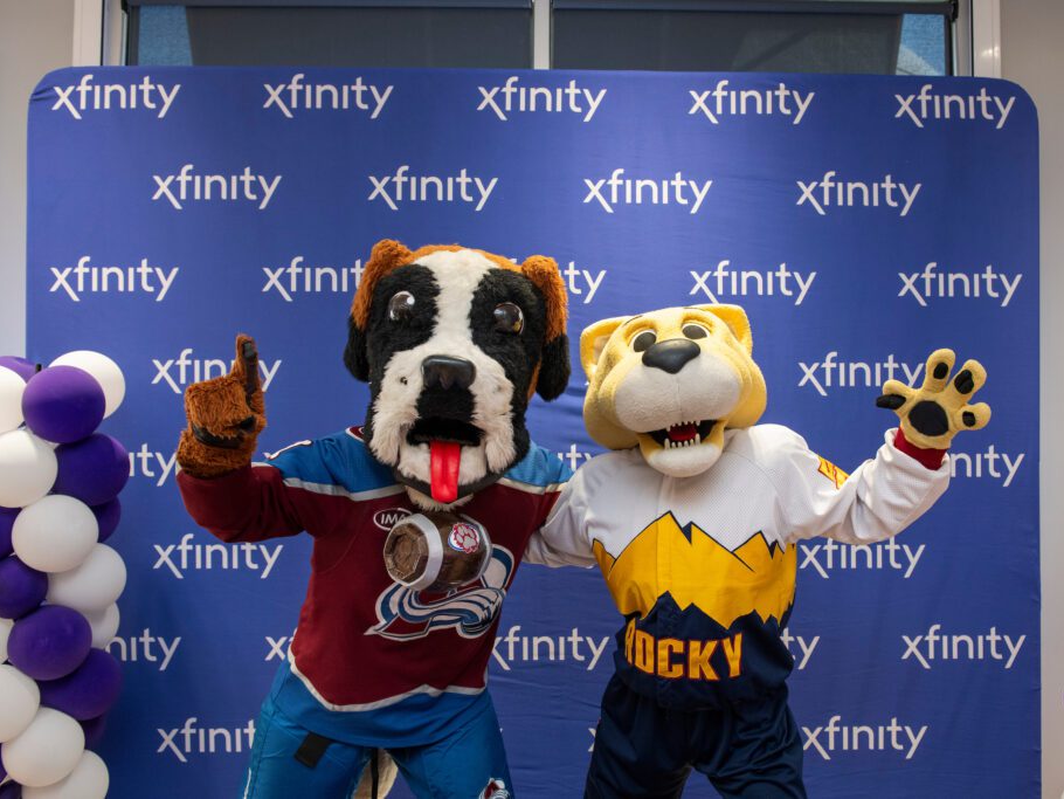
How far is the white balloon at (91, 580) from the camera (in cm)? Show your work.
Edge pixels: (50, 603), (120, 555)
Real size: about 21.0 cm
Size in pixels = sqrt((120 - 50)^2 + (603 - 555)^2) = 85 px
Focal length: about 930 px
Depth = focal length * real size / size in pixels = 930 * 21.0 / 85 = 229.8 cm
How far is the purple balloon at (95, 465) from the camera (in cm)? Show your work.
Edge pixels: (57, 471), (129, 470)
Real size: about 17.6 cm
Size in pixels = sqrt((129 - 57)^2 + (471 - 470)^2) = 72 px
Depth = focal length * real size / size in pixels = 930 * 17.6 / 72 = 227.3 cm
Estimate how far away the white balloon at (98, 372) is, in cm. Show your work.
Edge pixels: (60, 355), (118, 408)
Real size: about 19.9 cm
Size in pixels = sqrt((118 - 60)^2 + (408 - 355)^2) = 79 px
Depth = focal length * real size / size in pixels = 930 * 19.9 / 79 = 234.3 cm
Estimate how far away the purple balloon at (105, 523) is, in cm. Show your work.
Edge pixels: (106, 503), (105, 541)
Real size: about 9.8 cm
Size in pixels = sqrt((106 - 105)^2 + (541 - 503)^2) = 38 px
Depth = focal length * real size / size in pixels = 930 * 9.8 / 38 = 239.8 cm
